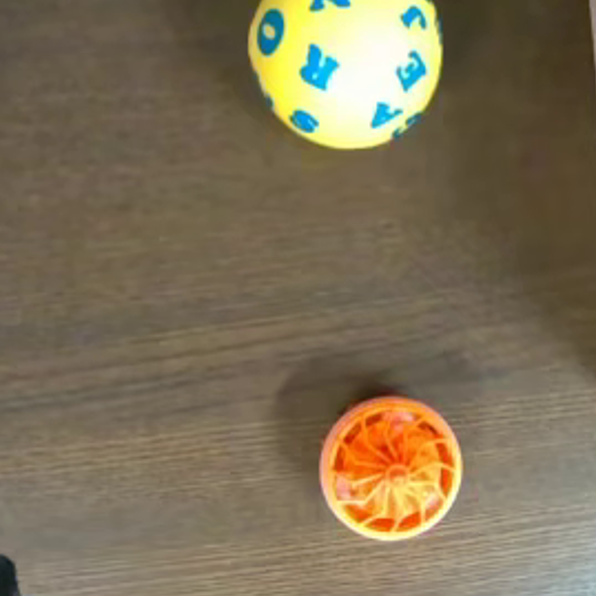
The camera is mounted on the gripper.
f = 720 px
Sliding the orange ball located at 393,468 over to the yellow ball located at 344,47 would move it in the image in this vertical direction: up.
Horizontal centring requires the orange ball located at 393,468 to move toward the left.
